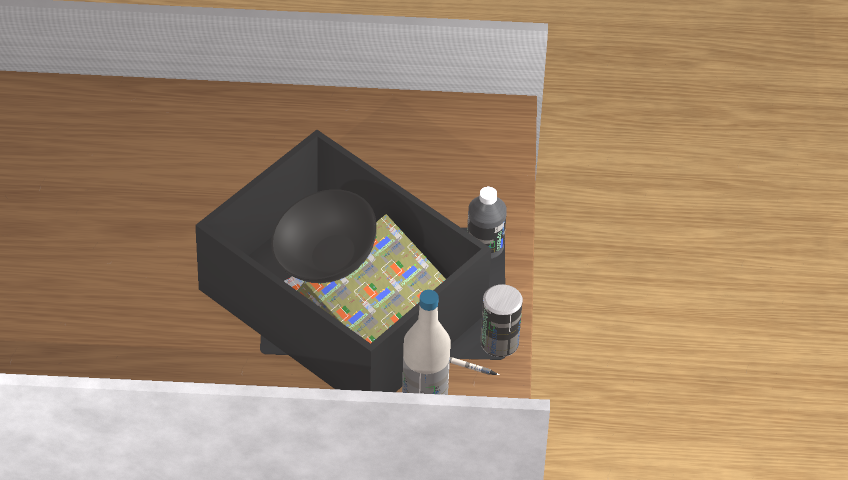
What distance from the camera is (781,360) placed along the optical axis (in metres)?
5.787

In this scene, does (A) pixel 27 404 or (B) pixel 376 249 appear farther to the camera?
(B) pixel 376 249

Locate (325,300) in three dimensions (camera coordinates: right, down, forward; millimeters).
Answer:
(-165, 102, 4866)

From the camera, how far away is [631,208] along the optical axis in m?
6.041

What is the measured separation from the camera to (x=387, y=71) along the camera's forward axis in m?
5.295

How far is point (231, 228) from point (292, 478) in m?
0.657

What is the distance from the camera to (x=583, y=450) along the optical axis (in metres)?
5.629

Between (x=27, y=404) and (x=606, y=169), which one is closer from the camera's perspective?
(x=27, y=404)

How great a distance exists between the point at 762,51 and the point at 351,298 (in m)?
1.776

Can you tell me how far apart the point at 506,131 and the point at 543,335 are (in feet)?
2.219

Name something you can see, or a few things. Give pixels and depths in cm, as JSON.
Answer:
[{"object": "bottle", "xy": [488, 220], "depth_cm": 499.3}, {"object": "box", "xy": [378, 284], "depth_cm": 491.1}]

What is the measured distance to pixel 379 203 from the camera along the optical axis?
16.411ft

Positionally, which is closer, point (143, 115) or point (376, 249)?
point (376, 249)

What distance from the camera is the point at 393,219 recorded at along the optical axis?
196.88 inches

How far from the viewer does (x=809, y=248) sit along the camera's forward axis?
598.1 cm

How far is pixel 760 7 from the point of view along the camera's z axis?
6438 mm

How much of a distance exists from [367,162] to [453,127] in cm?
17.9

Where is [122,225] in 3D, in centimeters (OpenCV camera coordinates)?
(-53.0, -2.6, 509.7)
